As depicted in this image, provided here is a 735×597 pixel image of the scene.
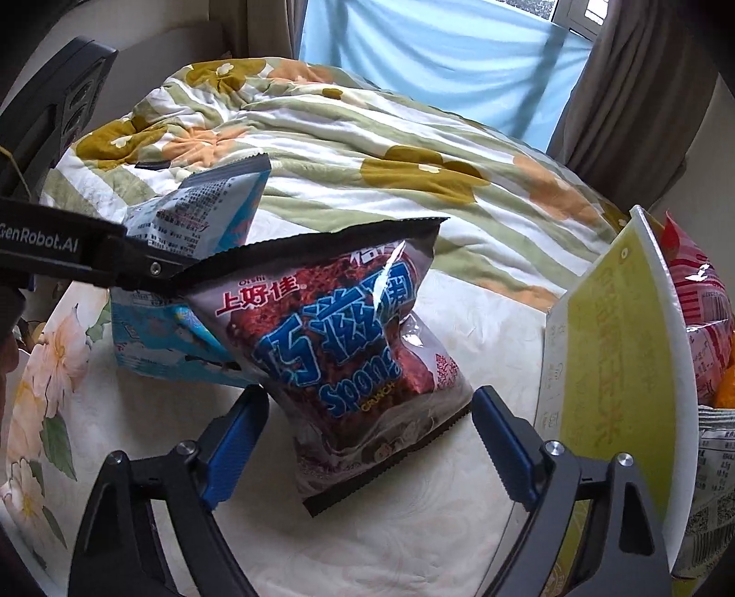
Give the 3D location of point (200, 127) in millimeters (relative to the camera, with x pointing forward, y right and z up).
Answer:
(620, -526, 581)

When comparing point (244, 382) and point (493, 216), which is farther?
point (493, 216)

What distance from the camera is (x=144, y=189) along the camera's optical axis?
473mm

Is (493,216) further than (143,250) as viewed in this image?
Yes

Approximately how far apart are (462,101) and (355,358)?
53.61 inches

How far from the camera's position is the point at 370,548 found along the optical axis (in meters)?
0.112

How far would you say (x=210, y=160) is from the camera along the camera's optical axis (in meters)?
0.563

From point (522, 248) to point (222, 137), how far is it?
83.9cm

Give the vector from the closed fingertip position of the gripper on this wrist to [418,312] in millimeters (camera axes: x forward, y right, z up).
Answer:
(61, 33, 37)

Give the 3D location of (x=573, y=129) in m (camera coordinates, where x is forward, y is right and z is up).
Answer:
(0.707, 0.809, 0.727)

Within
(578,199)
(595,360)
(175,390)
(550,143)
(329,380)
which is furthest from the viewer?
(550,143)

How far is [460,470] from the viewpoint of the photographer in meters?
0.139

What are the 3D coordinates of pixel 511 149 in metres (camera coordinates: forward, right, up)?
(0.663, 0.428, 0.494)

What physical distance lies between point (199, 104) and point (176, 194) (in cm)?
92.6

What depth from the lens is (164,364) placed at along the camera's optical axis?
0.124m

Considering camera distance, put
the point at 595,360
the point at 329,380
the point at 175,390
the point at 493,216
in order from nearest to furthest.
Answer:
the point at 329,380
the point at 595,360
the point at 175,390
the point at 493,216

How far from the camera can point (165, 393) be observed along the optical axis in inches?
5.43

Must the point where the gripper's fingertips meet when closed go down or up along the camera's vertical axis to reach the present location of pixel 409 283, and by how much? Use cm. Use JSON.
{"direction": "up", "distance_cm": 4.8}

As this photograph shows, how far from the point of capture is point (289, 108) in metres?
0.645

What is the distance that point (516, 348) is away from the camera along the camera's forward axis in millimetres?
185

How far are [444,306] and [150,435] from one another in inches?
8.63

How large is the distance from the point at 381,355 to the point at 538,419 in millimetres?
135

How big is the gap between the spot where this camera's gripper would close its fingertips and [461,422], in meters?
0.067

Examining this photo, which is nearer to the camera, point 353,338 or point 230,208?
point 353,338

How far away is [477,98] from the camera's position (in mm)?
913

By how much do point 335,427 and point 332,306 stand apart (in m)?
0.040

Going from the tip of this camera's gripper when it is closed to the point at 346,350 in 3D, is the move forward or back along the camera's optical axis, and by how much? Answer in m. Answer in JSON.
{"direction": "back", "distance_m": 0.040}
